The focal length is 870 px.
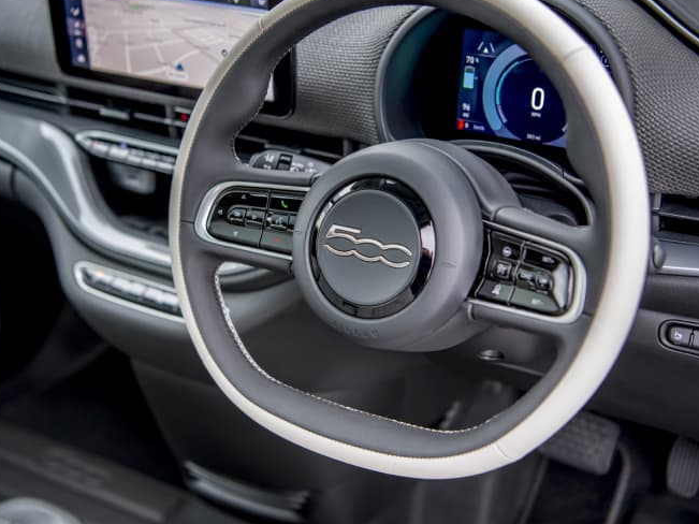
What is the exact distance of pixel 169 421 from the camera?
154 cm

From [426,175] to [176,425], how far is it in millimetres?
899

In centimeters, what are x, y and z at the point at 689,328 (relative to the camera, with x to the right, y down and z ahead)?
(37, 7, 95)

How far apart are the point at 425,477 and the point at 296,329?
1.38 feet

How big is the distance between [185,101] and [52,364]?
1.02 m

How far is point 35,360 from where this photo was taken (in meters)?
1.99

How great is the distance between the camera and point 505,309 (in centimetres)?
77

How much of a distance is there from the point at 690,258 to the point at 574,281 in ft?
0.85

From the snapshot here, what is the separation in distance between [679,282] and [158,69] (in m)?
0.76

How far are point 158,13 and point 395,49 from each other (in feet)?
1.26

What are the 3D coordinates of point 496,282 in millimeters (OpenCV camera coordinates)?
(133, 19, 790)

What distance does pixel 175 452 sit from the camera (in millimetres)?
1616

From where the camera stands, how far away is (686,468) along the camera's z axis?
1523 millimetres

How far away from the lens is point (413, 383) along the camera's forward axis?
1376 mm

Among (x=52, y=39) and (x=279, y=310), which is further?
(x=52, y=39)

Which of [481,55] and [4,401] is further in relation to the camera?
[4,401]

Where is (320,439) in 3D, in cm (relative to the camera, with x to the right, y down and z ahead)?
(-3, 17, 86)

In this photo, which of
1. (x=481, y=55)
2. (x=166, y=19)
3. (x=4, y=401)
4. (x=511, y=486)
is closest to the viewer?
(x=481, y=55)

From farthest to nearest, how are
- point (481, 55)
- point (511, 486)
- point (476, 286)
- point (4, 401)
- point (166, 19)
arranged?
point (4, 401)
point (511, 486)
point (166, 19)
point (481, 55)
point (476, 286)

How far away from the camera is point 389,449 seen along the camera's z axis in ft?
2.67

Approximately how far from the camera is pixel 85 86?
135cm

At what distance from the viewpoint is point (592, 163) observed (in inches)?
27.4

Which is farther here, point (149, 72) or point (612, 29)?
point (149, 72)
